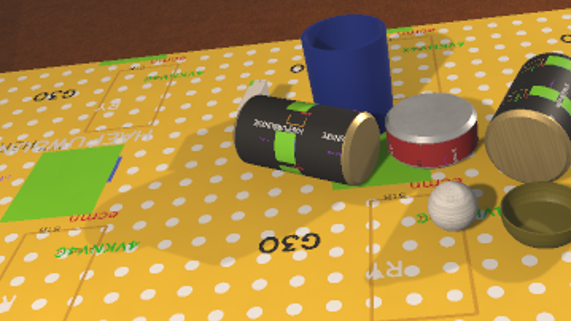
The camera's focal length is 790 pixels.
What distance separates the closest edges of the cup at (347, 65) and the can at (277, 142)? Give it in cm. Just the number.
1.4
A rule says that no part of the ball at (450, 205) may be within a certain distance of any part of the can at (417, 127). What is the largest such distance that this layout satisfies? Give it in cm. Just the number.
5.8
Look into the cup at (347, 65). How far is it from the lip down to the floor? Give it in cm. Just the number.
9.3
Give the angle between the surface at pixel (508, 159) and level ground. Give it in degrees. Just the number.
90
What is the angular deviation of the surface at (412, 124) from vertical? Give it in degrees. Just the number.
90
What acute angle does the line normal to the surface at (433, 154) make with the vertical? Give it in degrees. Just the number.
90
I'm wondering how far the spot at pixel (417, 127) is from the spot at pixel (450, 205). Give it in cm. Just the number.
11.4
